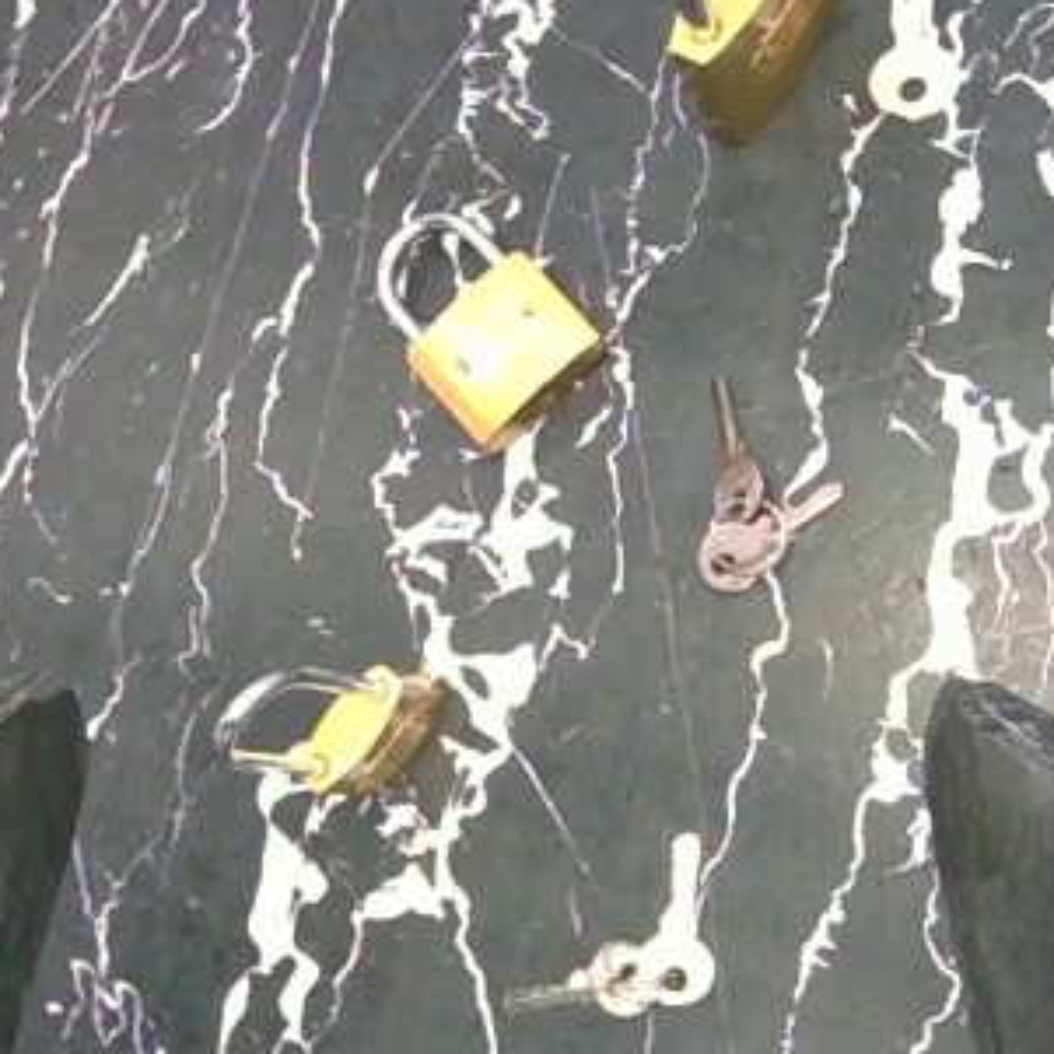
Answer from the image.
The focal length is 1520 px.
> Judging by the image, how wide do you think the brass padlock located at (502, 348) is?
Approx. 3.7 centimetres
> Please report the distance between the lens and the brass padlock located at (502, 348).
Approx. 34.4 centimetres
